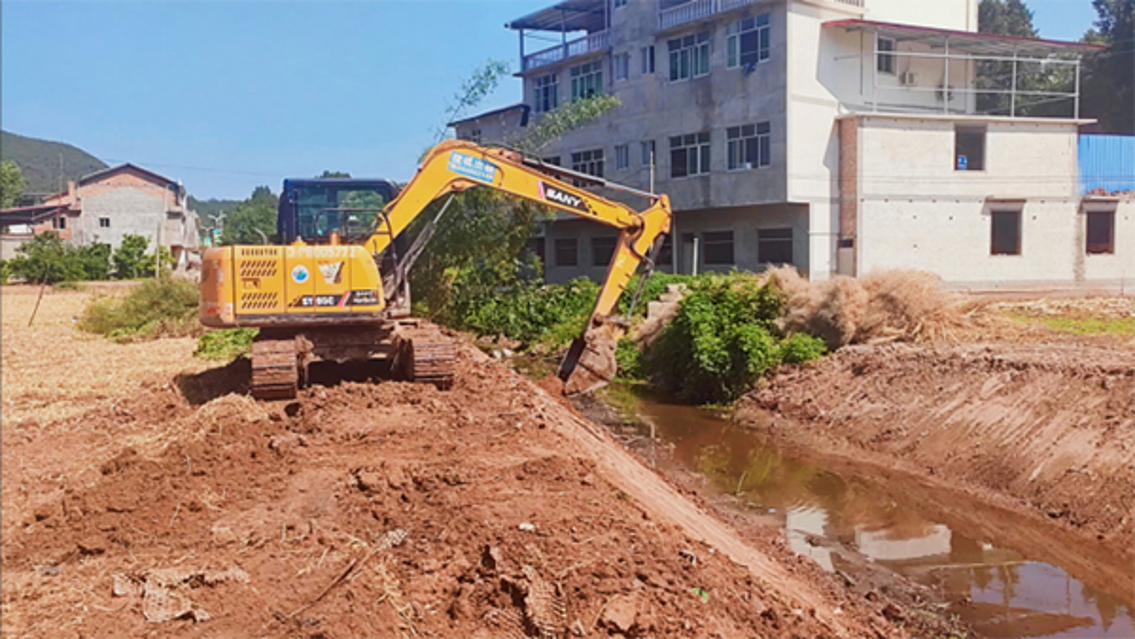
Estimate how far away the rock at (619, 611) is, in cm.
562.5
